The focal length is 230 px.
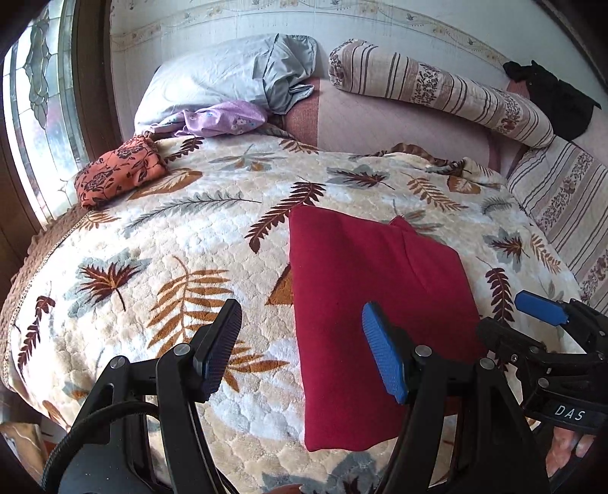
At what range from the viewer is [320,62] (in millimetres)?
671

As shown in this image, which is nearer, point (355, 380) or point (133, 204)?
point (355, 380)

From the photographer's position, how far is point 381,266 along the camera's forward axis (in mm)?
229

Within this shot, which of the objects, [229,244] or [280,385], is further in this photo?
[229,244]

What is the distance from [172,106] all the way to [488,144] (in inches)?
42.50

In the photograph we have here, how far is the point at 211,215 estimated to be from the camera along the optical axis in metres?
0.362

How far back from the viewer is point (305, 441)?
0.135 metres

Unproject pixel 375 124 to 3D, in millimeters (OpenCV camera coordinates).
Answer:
(216, -362, 588)

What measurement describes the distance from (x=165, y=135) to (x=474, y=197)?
0.918 metres

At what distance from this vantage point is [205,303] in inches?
9.41

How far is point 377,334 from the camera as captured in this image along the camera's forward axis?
9.5cm

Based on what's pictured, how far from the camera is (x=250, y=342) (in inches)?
8.46

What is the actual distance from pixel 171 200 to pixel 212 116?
0.288 meters

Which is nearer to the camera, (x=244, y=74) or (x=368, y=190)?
(x=368, y=190)

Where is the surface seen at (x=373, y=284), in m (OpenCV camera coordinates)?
(0.067, 0.033, 0.210)

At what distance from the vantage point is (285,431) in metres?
0.154

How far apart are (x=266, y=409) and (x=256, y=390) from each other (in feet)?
0.066

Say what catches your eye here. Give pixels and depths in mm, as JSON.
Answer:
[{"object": "grey pillow", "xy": [228, 80], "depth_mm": 556}, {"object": "purple cloth", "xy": [224, 118], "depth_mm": 514}, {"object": "orange floral folded cloth", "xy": [118, 171], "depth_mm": 379}, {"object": "leaf-patterned blanket", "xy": [171, 247], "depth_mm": 302}, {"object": "striped bolster", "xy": [436, 95], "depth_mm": 446}, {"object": "dark red garment", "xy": [348, 279], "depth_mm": 210}]
